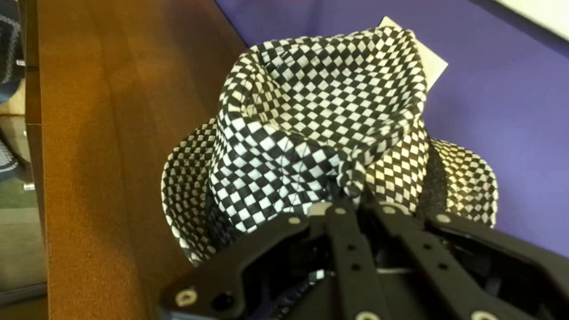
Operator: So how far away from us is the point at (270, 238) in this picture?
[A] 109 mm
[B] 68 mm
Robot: [A]
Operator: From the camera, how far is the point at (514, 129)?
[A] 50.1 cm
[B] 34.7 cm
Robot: [B]
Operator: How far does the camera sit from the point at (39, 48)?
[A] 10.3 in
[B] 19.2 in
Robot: [B]
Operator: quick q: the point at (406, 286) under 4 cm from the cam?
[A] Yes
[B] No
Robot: [B]
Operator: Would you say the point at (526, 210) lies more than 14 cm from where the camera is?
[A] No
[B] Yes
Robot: [B]
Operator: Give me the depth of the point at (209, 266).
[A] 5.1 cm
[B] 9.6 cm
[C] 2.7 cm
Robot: [B]
